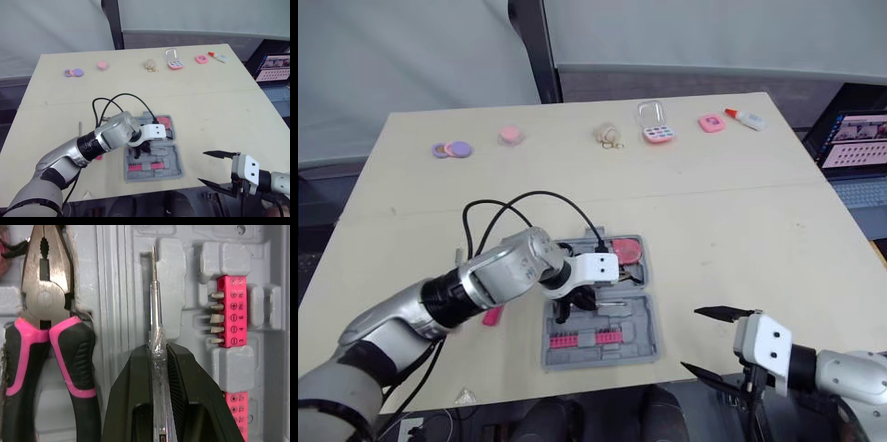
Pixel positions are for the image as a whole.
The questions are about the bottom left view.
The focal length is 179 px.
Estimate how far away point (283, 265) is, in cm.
11.4
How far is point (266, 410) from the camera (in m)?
0.134
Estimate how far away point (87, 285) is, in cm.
10.1
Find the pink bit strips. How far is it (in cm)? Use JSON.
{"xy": [232, 311], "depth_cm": 11.2}
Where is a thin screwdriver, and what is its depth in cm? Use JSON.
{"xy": [154, 306], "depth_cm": 10.5}
